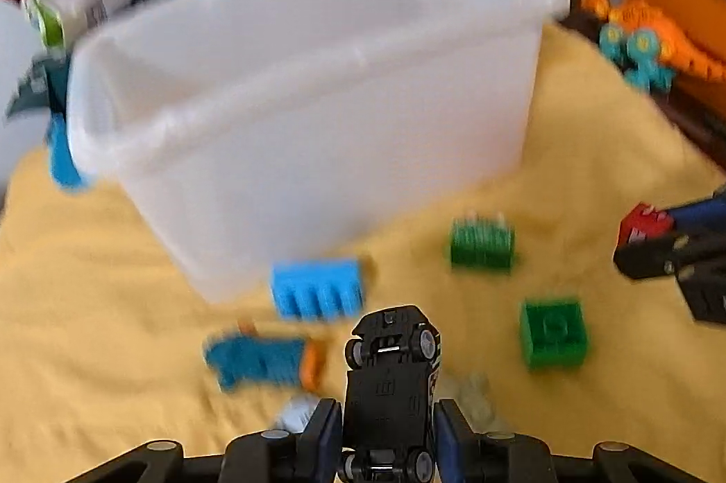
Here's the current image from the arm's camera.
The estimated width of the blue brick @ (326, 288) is 1.2 in.
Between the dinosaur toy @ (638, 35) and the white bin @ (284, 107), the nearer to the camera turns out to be the white bin.
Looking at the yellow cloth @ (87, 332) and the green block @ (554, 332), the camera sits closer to the green block.
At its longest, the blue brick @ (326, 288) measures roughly 1.9 in.
